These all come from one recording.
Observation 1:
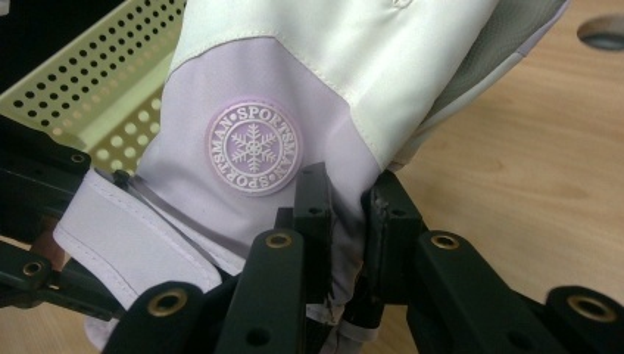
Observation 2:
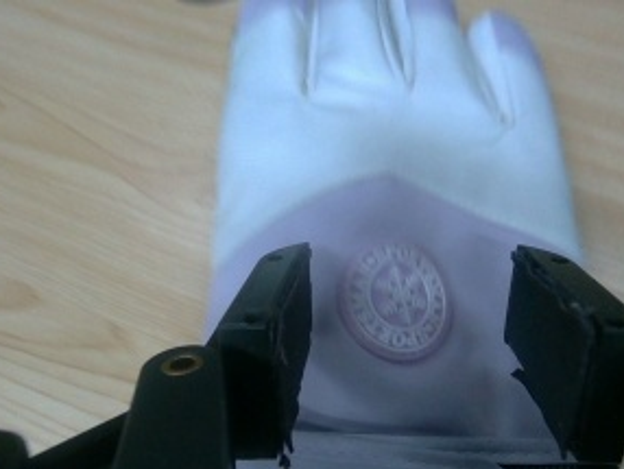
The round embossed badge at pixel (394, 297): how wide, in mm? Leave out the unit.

22

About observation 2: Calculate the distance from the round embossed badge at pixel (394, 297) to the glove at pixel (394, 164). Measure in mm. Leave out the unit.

41

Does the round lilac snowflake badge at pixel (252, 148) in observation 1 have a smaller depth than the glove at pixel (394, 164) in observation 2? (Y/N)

Y.

